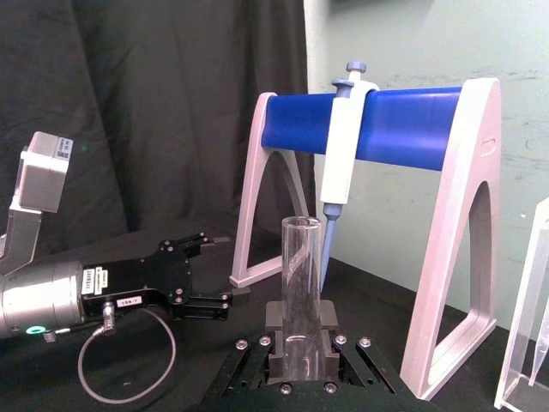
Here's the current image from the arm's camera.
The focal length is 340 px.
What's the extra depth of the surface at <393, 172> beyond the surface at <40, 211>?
By about 0.552 m.
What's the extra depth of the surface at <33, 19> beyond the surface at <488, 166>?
By about 0.279 m.
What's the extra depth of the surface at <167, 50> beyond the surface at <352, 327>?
By about 0.281 m.
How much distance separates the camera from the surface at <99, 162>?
0.672 m.
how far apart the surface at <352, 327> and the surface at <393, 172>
About 0.467 m.
